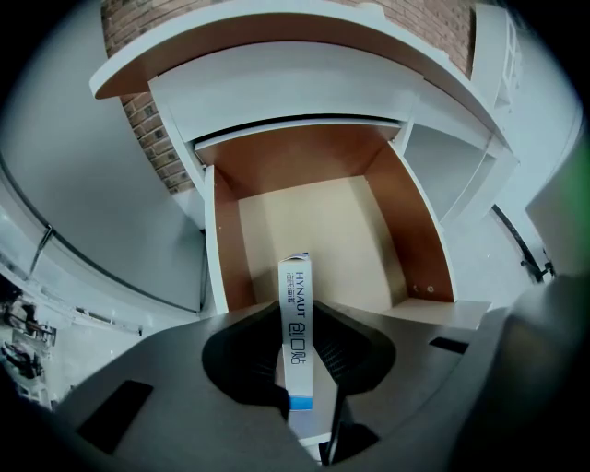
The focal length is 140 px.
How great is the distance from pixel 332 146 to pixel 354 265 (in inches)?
7.38

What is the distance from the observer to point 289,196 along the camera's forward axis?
242mm

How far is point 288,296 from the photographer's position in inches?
3.60

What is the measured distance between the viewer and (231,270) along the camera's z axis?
0.471ft

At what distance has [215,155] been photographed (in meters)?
0.14

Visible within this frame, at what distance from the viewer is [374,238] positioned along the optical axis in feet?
0.75

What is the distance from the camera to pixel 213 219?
0.429 feet

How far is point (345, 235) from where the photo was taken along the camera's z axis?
0.750 feet

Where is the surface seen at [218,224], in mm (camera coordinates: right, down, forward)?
(-82, -10, 137)

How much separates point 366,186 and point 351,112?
0.518 ft

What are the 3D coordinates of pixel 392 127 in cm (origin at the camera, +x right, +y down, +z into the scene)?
(14.1, -15.6, 15.0)

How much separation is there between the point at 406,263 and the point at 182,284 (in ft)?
2.66

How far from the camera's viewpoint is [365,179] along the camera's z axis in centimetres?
25.8

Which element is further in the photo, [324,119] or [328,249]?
[328,249]

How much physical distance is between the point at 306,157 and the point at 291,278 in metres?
0.17

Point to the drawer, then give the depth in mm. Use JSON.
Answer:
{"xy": [295, 162], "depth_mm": 193}

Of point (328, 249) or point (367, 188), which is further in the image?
point (367, 188)

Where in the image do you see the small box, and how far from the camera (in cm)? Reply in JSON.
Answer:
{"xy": [297, 318], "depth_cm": 8.8}

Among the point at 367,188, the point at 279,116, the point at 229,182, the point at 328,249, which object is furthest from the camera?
the point at 367,188
